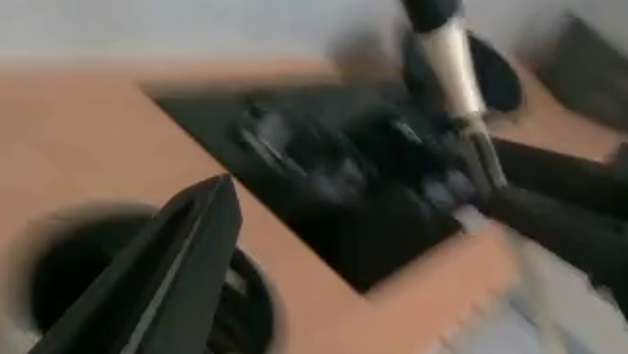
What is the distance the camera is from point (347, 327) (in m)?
0.678

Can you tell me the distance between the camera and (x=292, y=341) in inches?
24.45

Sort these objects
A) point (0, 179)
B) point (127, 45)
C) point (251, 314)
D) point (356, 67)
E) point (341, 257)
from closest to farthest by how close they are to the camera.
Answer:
point (251, 314) < point (0, 179) < point (341, 257) < point (127, 45) < point (356, 67)

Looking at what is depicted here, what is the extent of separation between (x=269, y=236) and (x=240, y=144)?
16.9 centimetres

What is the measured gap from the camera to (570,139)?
4.796ft

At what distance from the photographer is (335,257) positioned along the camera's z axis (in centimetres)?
76.9

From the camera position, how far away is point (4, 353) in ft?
0.923

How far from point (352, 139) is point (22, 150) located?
19.53 inches

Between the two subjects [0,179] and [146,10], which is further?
[146,10]

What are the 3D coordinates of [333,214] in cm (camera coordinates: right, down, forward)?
(2.9, 5.1, 84.8)

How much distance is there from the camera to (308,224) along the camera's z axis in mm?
797

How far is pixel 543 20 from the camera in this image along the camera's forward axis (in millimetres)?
1735

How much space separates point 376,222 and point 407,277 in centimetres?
10.1

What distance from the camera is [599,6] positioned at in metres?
1.777

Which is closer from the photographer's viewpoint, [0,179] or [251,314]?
[251,314]

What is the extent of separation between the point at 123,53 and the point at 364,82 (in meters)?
0.435

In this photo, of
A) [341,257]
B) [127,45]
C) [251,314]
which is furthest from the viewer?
[127,45]

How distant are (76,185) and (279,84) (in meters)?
0.451

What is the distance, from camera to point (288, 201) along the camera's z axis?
81.7 centimetres

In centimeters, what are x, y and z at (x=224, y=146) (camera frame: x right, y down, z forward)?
(-11.0, -3.8, 84.5)

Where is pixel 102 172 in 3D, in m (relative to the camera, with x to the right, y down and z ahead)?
(-0.214, -0.004, 0.701)

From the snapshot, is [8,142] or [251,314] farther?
[8,142]

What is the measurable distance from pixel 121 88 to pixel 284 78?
0.981 ft
